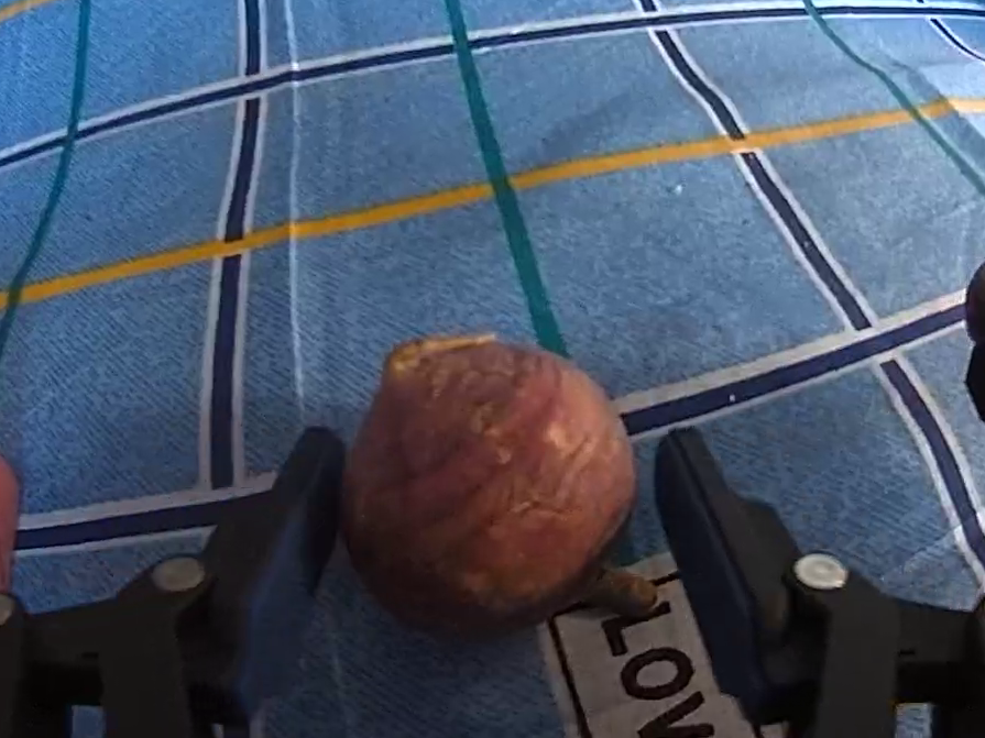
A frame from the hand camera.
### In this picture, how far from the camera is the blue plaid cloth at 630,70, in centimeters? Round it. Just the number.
23

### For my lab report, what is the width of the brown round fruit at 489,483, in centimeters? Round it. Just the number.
4

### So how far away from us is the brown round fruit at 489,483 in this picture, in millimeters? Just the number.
86

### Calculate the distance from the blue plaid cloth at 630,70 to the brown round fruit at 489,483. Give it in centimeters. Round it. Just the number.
18

